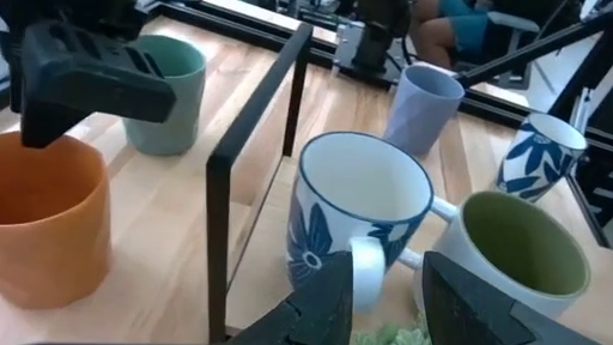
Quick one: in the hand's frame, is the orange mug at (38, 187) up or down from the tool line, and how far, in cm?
2.9 down
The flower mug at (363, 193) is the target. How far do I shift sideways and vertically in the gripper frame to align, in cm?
0.7 to the left, then 2.7 down
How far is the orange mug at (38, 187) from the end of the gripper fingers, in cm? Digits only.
29.3
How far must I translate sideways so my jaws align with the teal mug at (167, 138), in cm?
20.8 to the left
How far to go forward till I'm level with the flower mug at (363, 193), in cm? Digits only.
14.7
